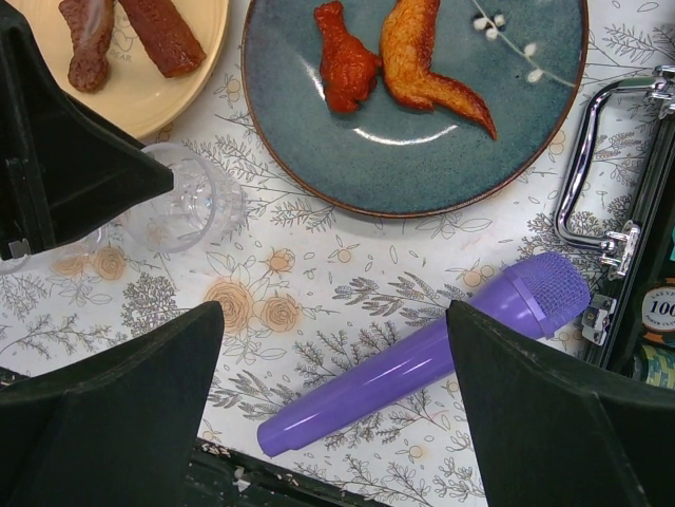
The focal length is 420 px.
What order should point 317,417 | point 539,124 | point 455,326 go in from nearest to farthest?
point 455,326 → point 539,124 → point 317,417

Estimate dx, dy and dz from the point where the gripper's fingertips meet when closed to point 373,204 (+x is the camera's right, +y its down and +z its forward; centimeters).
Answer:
(2.4, -5.3, 11.4)

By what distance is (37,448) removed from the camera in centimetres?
5.9

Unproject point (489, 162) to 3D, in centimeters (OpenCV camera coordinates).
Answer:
(9.4, -5.9, 25.5)

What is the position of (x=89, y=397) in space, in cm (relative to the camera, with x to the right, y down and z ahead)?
(-4.3, 2.4, 7.1)

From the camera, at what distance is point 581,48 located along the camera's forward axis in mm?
237

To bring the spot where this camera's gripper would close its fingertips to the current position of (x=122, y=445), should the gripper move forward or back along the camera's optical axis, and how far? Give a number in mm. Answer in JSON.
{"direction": "back", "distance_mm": 67}

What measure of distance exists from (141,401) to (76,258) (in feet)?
0.988

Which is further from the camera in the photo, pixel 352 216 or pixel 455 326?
pixel 352 216

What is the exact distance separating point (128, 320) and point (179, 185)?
0.117 m

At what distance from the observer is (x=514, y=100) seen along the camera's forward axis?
25.6 cm

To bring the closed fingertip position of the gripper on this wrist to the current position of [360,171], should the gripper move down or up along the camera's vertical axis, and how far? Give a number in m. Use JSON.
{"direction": "up", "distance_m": 0.076}

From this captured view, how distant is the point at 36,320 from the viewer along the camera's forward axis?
0.346 meters

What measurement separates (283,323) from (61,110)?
0.626 ft

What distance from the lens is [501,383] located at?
100 millimetres

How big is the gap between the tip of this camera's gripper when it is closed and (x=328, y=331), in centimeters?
15.5

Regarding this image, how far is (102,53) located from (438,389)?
349 millimetres

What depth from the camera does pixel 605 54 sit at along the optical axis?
0.849ft

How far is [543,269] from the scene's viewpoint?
0.235 m

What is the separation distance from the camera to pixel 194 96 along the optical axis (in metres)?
0.284

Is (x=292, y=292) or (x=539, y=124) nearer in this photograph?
(x=539, y=124)

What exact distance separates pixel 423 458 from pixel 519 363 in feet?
0.776

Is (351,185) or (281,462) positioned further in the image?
(281,462)

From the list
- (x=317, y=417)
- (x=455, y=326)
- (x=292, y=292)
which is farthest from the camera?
(x=292, y=292)

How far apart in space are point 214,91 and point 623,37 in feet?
0.905

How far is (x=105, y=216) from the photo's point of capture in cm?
21.4

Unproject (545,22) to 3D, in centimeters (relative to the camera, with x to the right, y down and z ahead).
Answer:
(12.5, -14.2, 24.7)
